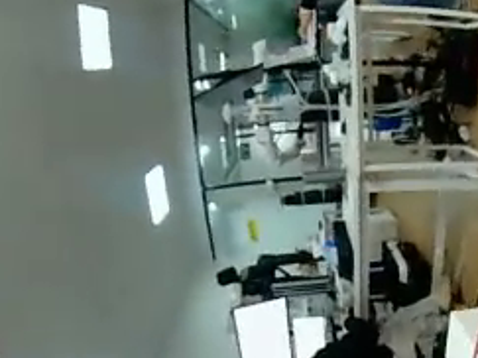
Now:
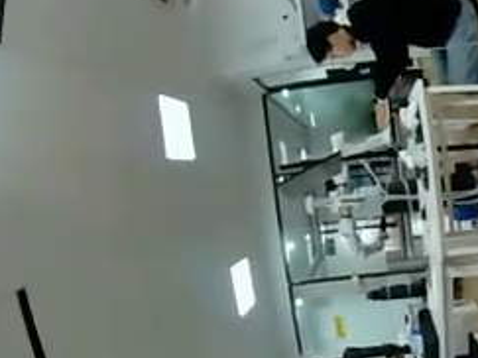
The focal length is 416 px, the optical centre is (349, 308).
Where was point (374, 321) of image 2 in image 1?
[288, 226]
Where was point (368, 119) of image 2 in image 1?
[292, 25]
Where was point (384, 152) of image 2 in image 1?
[307, 64]
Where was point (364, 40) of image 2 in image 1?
out of view
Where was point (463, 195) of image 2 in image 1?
[384, 108]
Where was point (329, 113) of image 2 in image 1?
[252, 17]
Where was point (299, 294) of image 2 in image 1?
[213, 198]
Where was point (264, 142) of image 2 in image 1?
[183, 47]
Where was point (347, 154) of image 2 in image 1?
[269, 66]
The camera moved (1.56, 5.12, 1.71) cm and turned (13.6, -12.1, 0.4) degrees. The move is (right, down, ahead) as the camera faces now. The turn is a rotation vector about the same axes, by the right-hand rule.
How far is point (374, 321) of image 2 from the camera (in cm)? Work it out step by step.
Same point in image 1: (288, 226)
Lens distortion: small
Without the rotation = (288, 226) rotated by (-13.6, 12.1, -0.4) degrees = (377, 327)
Disparity in y = 327 - 321 = 6 px, too small to triangulate
Depth by eye ≈ 623.3 cm
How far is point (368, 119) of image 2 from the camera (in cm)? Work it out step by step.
Same point in image 1: (292, 25)
Lens distortion: too large to triangulate
Depth by eye ≈ 559.4 cm
